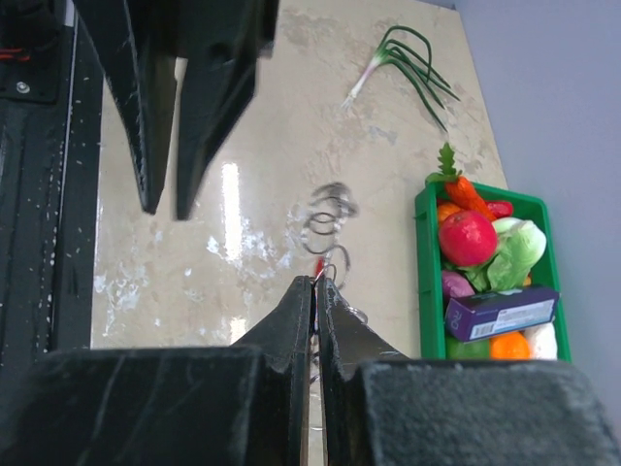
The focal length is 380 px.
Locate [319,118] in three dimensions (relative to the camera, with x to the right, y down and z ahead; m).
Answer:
(0.003, -0.199, 0.634)

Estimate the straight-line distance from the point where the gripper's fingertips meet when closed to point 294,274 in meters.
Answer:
0.392

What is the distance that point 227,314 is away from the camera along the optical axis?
49.2 centimetres

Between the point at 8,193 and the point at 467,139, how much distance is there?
2.403ft

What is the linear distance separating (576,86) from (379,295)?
1.560 feet

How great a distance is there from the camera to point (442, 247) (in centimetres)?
55.2

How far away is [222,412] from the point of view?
3.1 cm

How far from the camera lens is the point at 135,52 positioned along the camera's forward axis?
0.133 meters

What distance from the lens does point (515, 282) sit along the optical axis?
564 mm

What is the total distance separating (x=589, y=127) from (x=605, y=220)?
5.99 inches

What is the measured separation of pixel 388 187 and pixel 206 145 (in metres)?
0.508

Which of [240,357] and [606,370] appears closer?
[240,357]

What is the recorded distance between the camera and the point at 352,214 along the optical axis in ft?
1.970

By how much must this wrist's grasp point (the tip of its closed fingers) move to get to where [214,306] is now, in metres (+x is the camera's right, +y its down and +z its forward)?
(-0.131, 0.069, 0.340)

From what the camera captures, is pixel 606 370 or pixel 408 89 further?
pixel 408 89

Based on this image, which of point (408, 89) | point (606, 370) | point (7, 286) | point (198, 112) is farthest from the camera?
point (408, 89)

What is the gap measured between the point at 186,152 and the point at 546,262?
25.76 inches

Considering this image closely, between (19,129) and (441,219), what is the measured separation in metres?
0.581

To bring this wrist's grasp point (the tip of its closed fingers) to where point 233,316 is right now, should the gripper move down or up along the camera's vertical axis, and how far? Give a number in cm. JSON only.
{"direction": "down", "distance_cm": 8.2}

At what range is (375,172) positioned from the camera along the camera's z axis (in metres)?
0.641

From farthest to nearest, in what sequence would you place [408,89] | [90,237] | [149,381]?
[408,89]
[90,237]
[149,381]

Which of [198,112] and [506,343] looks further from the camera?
[506,343]

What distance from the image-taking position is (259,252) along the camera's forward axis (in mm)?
530

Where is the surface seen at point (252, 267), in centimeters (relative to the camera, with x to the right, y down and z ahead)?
(-8.9, 3.9, 52.1)

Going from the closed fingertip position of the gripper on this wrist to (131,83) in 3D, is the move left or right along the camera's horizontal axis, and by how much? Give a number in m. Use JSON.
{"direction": "left", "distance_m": 0.068}

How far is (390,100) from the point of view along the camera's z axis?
702mm

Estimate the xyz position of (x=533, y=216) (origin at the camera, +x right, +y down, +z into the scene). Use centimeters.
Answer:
(38.3, -4.1, 67.4)
